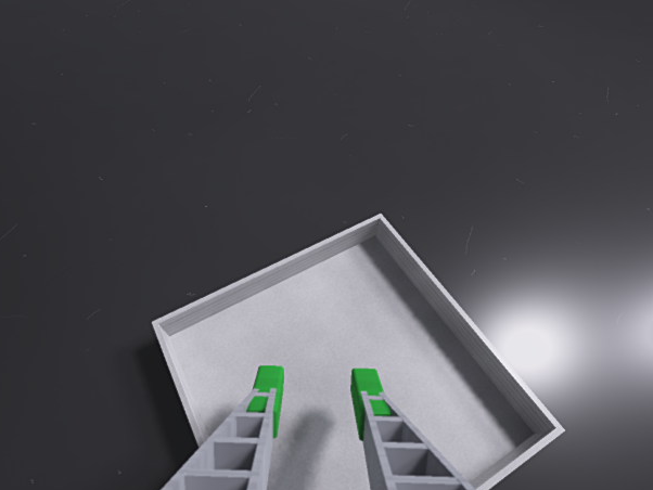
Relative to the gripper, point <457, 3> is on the right.
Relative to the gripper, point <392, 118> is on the right.
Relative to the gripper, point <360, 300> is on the right.
